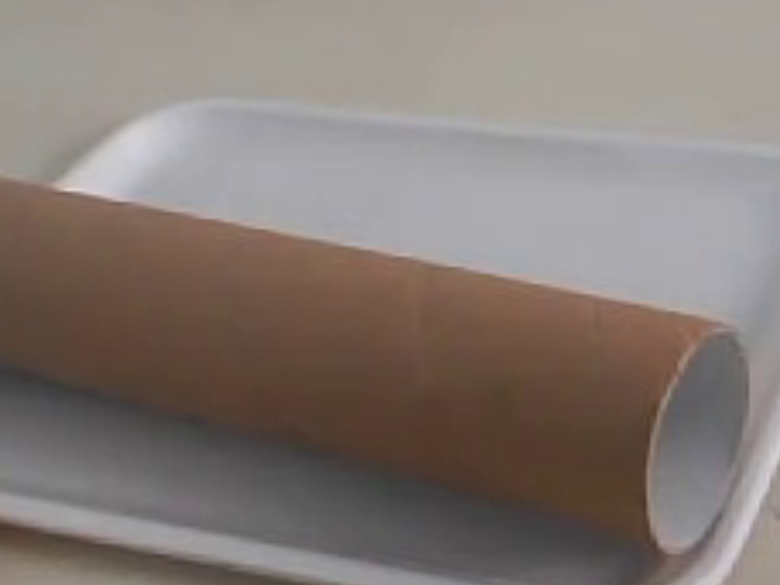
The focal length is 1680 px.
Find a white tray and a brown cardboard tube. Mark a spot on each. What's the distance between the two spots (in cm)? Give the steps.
White tray: at (740, 234), depth ≈ 49.2 cm
Brown cardboard tube: at (590, 408), depth ≈ 35.4 cm
Offset across the image ≈ 6.1 cm
Depth offset = 49.2 − 35.4 = 13.8 cm
Straight-line distance = √(offset across the image² + depth offset²) = √(6.1² + 13.8²) = 15.1 cm
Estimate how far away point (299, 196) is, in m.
0.543
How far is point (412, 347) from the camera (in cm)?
37.7
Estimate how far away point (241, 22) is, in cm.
67.2
